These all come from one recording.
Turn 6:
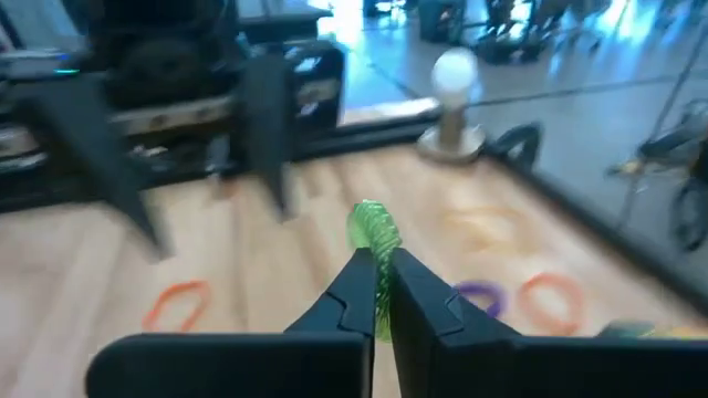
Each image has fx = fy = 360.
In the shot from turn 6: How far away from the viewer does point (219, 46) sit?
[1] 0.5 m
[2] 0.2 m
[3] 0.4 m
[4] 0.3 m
2
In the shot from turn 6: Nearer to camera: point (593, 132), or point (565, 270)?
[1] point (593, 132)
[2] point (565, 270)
2
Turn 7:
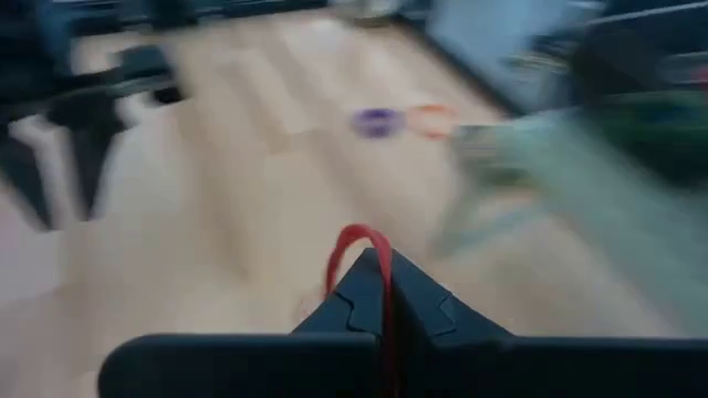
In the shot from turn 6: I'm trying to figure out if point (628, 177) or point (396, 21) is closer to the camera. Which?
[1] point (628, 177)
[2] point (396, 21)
1
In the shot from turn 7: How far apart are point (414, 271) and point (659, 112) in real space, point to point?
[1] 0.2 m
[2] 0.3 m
1
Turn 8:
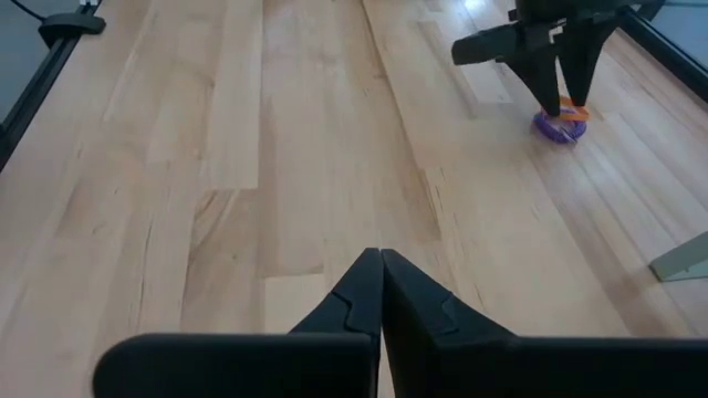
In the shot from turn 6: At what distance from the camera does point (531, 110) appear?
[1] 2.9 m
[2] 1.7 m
1
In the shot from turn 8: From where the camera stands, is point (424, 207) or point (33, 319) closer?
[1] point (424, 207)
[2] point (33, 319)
2
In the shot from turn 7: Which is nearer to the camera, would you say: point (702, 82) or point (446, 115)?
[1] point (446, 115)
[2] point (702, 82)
2
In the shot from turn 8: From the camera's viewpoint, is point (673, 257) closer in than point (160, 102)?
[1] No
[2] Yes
2
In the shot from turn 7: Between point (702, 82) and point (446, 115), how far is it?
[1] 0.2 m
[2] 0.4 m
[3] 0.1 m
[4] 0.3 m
4
